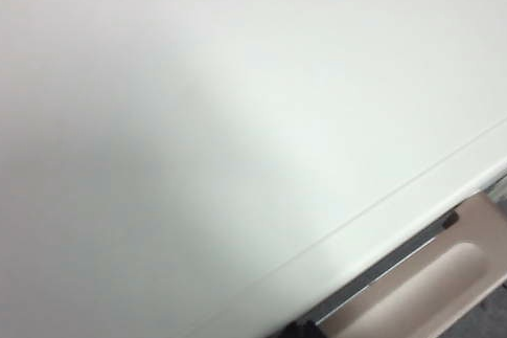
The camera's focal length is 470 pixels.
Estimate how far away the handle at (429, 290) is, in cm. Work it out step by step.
True size ≈ 2.2 cm
Edges: (405, 261), (456, 322)
Size in pixels = √((456 − 405)² + (322 − 261)²) = 80 px
Depth = focal length × true size / size in pixels = 470 × 2.2 / 80 = 12.9 cm
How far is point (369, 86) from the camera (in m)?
0.138
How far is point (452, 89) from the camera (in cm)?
14.0
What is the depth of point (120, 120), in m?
0.129
